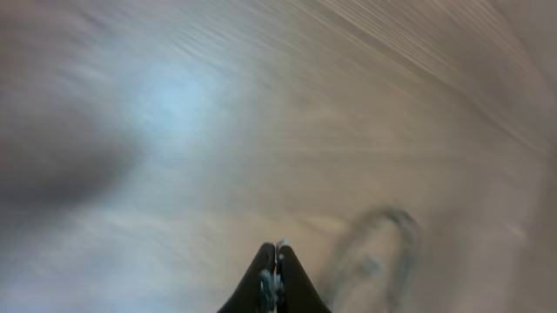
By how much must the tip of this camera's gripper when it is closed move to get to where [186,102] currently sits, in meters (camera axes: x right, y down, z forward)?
(-0.070, -0.076, 0.121)

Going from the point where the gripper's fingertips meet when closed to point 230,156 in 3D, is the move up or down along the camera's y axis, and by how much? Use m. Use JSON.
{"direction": "up", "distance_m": 0.035}

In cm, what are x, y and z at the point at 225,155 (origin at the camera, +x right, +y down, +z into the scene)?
(-4.6, -0.2, 24.4)

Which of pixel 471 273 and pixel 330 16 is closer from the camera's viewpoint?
pixel 330 16

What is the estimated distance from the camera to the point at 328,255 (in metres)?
0.348

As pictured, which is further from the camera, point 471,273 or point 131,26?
point 471,273

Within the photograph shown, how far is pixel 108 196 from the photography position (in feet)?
0.654

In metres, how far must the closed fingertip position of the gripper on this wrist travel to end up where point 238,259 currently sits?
0.194

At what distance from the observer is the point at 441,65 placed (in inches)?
16.00

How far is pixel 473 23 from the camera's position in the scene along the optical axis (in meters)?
0.433

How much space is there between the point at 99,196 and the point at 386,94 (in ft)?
1.044

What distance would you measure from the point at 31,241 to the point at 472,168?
2.087 ft

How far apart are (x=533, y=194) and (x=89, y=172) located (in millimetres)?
1057

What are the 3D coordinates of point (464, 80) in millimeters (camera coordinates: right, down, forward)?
(298, -124, 452)

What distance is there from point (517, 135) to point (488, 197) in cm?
16.4

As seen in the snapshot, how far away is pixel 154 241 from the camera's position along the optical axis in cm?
22.4

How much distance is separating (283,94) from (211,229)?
13.9 centimetres

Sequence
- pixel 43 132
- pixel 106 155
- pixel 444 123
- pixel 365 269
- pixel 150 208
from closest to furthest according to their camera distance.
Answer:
pixel 43 132
pixel 106 155
pixel 150 208
pixel 365 269
pixel 444 123

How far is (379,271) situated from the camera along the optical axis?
1.394ft

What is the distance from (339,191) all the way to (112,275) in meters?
0.239

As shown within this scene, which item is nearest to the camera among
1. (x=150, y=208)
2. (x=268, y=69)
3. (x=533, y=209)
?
(x=150, y=208)

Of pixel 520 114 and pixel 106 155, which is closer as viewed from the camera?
pixel 106 155

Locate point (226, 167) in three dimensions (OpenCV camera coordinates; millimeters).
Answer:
(-46, 9, 247)

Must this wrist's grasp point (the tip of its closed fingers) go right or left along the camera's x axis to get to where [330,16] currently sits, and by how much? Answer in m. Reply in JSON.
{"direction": "right", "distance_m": 0.051}

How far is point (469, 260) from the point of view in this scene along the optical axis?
0.627m

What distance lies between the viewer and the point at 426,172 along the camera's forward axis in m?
0.442

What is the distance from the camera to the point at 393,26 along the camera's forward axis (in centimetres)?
33.2
